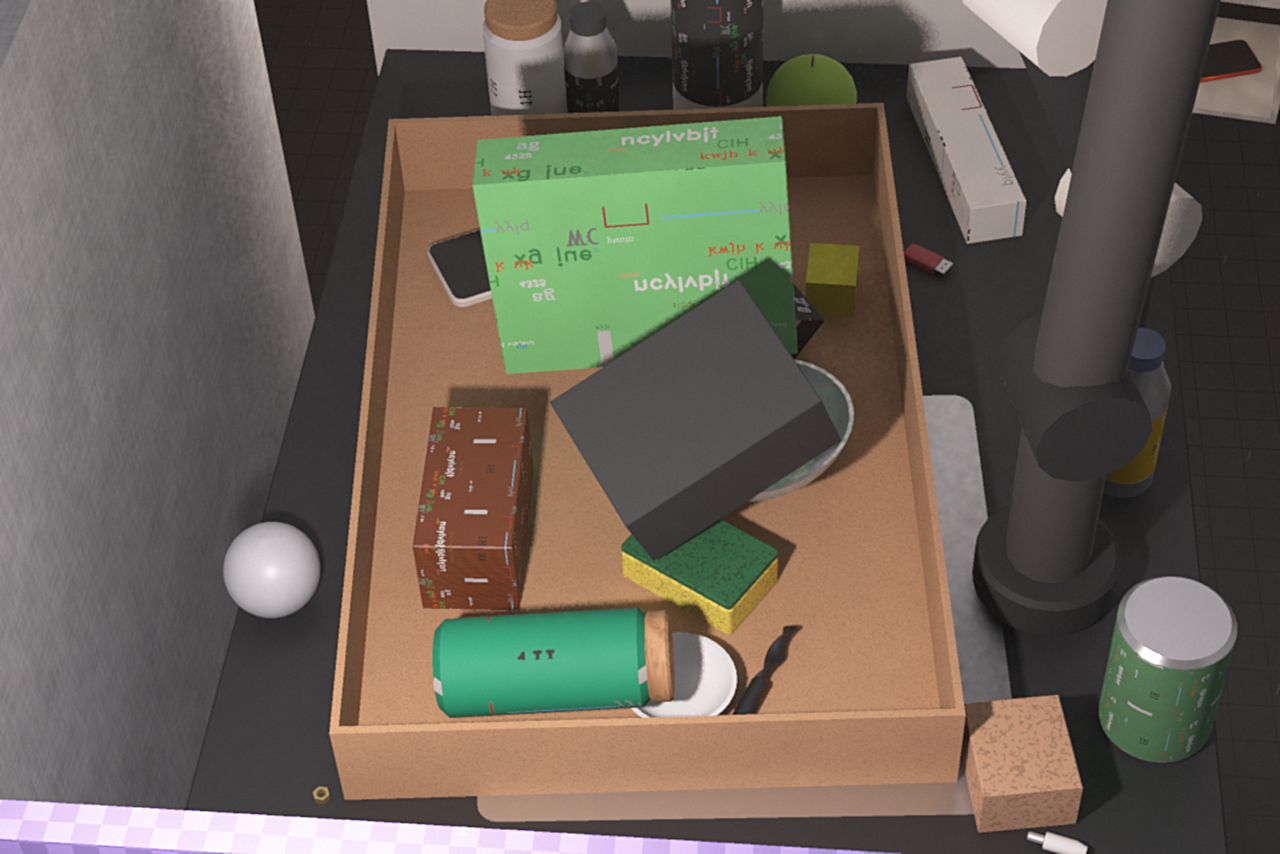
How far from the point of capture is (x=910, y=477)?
164.3 centimetres

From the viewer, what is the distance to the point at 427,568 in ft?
5.058

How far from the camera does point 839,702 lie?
1.511 meters

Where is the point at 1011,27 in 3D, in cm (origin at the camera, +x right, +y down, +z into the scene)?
(22.2, -23.9, 134.8)

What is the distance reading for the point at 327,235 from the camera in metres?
3.225

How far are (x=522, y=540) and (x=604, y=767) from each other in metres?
0.203

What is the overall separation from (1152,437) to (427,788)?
562 mm

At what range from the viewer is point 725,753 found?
1.441 m

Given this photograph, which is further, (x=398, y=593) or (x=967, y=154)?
(x=967, y=154)

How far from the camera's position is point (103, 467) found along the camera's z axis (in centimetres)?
165.1

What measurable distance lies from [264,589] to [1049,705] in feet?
1.742

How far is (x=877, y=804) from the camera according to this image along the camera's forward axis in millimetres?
1459

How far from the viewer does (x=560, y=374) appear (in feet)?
5.660

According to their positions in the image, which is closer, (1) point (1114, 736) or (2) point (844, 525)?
(1) point (1114, 736)

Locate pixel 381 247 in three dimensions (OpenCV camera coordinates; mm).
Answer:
(-198, -137, 1722)

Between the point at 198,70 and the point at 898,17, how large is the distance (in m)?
0.593

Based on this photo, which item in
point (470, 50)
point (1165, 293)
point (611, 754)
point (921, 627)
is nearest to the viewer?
point (611, 754)

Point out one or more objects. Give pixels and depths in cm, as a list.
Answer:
- bottle (590, 62): 184.5 cm
